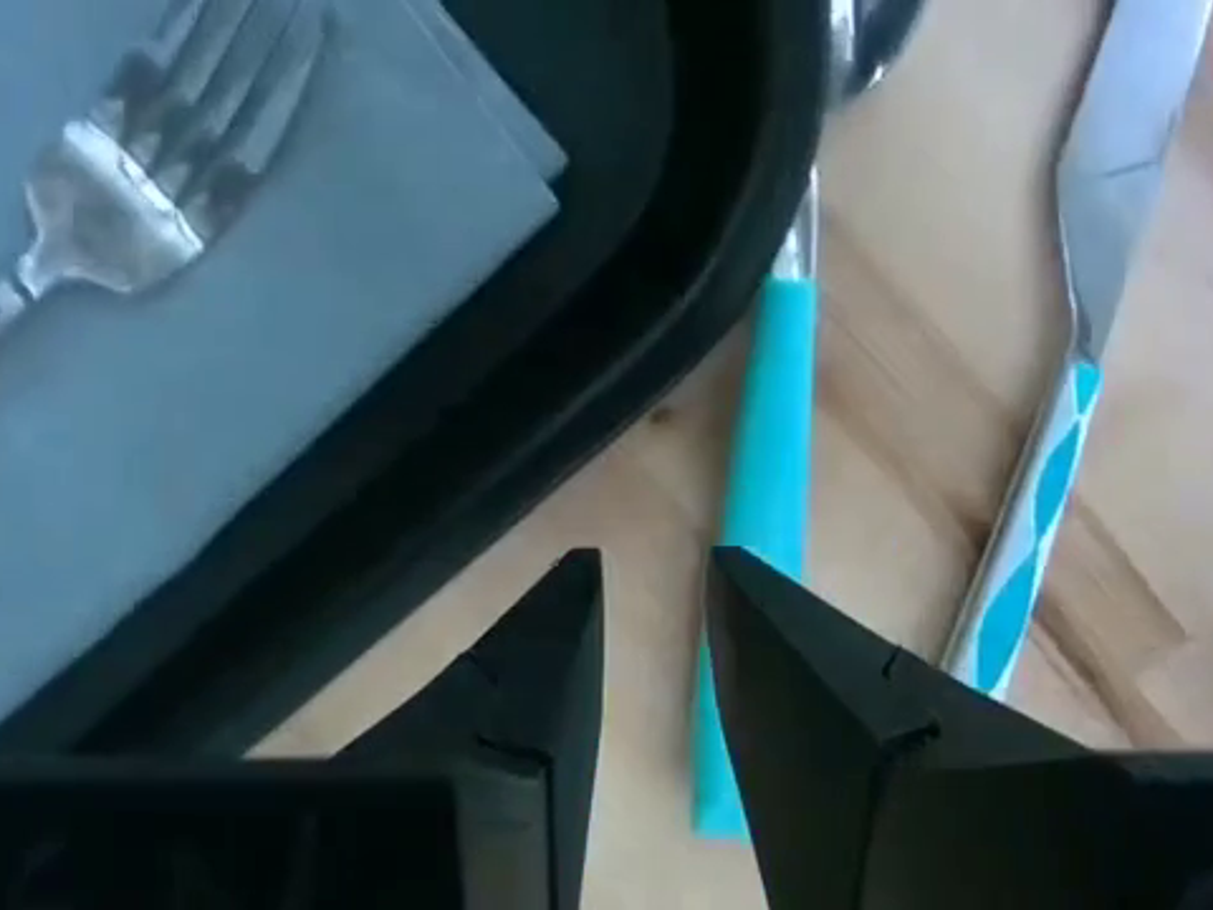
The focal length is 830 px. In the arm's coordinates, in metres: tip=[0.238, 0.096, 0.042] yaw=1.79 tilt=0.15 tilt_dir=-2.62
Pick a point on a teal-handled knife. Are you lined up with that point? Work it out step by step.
Teal-handled knife: pixel (1055, 433)
Spot straight below the gripper: (662, 493)
Offset right in the picture ≈ 0.073 m
Offset up in the picture ≈ 0.012 m
Picture right, in the arm's axes = (cos(yaw), sin(yaw)) = (cos(1.79), sin(1.79)) = (-0.217, 0.976)
Picture up, in the arm's axes = (-sin(yaw), cos(yaw)) = (-0.976, -0.217)
Move = offset right × picture right + offset up × picture up = 0.073 × (-0.217, 0.976) + 0.012 × (-0.976, -0.217) = (-0.028, 0.069) m
Goal = tip + move = (0.238, 0.096) + (-0.028, 0.069) = (0.210, 0.165) m
Length of the move = √((-0.028)² + 0.069²) = 0.074 m
Lined up (within 0.02 m)? 0.074 ≥ 0.02, so no
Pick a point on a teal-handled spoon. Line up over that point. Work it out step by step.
Teal-handled spoon: pixel (774, 403)
Spot straight below the gripper: (662, 493)
Offset right in the picture ≈ 0.021 m
Offset up in the picture ≈ 0.019 m
Picture right, in the arm's axes = (cos(yaw), sin(yaw)) = (cos(1.79), sin(1.79)) = (-0.217, 0.976)
Picture up, in the arm's axes = (-sin(yaw), cos(yaw)) = (-0.976, -0.217)
Move = offset right × picture right + offset up × picture up = 0.021 × (-0.217, 0.976) + 0.019 × (-0.976, -0.217) = (-0.023, 0.016) m
Goal = tip + move = (0.238, 0.096) + (-0.023, 0.016) = (0.215, 0.112) m
Length of the move = √((-0.023)² + 0.016²) = 0.028 m
Lined up before moving (within 0.02 m)? 0.028 ≥ 0.02, so no
